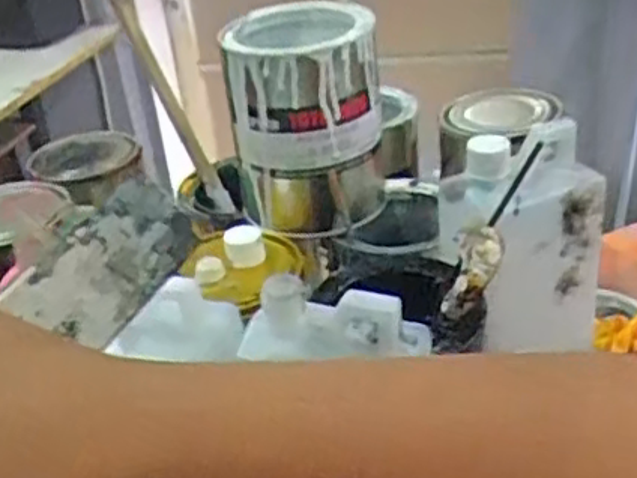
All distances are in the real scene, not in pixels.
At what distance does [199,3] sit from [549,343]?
1.728 meters

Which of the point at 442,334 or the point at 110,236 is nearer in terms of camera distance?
the point at 110,236

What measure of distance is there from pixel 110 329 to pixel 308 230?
335 millimetres

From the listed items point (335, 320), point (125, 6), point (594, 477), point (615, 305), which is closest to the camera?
point (594, 477)

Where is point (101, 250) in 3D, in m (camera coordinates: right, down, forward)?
(-0.078, 0.004, 0.309)

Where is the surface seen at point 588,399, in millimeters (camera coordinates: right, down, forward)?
(88, 53, 283)

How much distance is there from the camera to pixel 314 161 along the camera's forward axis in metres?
0.580

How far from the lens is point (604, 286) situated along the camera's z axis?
29.64 inches

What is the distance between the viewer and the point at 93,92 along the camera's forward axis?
2106mm

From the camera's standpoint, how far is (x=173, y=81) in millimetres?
2323

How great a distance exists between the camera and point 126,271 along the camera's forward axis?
31.3 cm

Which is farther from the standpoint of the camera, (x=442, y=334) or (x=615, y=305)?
(x=615, y=305)

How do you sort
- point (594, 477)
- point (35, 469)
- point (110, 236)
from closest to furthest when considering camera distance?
point (35, 469) → point (594, 477) → point (110, 236)

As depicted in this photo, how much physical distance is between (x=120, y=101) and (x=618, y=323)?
167.3 centimetres

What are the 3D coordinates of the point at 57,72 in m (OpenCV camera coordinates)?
(-0.536, -0.341, 1.764)

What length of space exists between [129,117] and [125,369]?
2049 millimetres

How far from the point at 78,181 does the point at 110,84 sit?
137.0 centimetres

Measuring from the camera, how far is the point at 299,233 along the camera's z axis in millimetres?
622

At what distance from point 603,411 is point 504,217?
0.266m

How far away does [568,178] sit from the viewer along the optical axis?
555mm

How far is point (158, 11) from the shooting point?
2139 millimetres

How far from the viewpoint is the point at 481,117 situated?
80.8cm

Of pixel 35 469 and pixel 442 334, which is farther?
pixel 442 334
